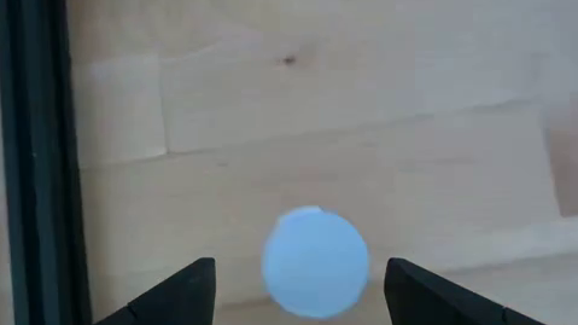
**Question:** What is the depth value of the black frame rail at 38,174? Roughly is fine. Say it as you would aloud.
**Answer:** Seven inches.

**Question:** Is the closest approach of the TCP's axis to the black frame rail at 38,174 within 2 inches?
**Answer:** No.

